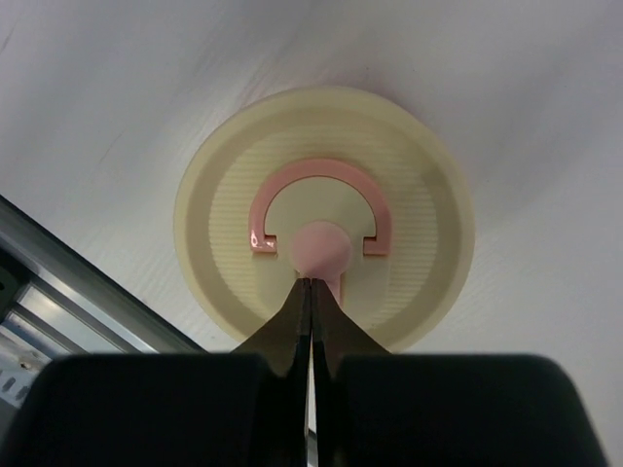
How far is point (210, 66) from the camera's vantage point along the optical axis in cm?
18.3

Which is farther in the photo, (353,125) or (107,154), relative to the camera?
(107,154)

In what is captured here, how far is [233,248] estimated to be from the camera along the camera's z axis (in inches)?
5.91

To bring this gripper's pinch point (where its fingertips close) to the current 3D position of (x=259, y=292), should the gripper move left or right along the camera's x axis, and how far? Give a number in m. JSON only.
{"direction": "left", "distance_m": 0.021}

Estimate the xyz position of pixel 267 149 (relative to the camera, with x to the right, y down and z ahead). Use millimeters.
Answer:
(-17, -32, 137)

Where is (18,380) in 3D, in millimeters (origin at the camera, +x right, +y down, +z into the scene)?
(-218, 105, 276)

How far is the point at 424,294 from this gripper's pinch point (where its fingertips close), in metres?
0.046

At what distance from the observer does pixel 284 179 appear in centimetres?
13.8

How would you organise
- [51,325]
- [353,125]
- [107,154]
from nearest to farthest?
[353,125]
[107,154]
[51,325]

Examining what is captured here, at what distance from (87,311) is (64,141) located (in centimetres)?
11.1

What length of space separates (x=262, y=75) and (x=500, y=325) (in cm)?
19.3

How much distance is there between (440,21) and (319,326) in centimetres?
14.8

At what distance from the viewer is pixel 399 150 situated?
0.135 m

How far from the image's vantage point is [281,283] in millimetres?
153

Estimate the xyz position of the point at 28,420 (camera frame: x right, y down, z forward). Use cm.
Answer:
(-2.4, 1.5, 3.1)

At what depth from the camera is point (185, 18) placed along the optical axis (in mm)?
176

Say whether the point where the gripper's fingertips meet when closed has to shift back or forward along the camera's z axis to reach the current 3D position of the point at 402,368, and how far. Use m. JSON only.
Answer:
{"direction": "back", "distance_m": 0.115}

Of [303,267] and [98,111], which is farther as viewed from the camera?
[98,111]

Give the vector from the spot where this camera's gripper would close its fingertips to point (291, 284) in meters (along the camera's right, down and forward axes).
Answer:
(-0.008, -0.001, 0.003)

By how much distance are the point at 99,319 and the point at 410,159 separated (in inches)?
8.88

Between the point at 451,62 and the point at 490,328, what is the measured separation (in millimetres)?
150

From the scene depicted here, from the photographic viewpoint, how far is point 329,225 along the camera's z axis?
0.141 meters

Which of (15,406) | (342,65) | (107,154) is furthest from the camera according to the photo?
(15,406)

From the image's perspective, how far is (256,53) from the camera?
17.9 cm

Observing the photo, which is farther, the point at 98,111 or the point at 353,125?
the point at 98,111

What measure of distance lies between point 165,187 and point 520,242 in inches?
7.68

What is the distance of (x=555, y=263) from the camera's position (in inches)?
8.14
